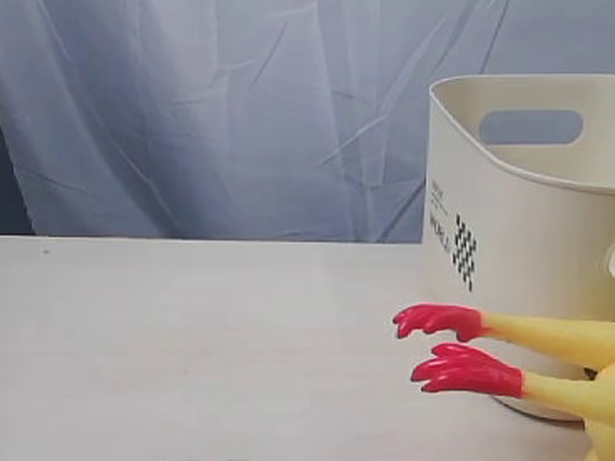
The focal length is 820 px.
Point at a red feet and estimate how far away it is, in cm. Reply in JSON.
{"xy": [460, 368], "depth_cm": 35.5}
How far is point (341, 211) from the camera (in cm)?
85.8
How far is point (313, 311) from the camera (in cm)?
58.5
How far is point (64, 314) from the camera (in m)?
0.583
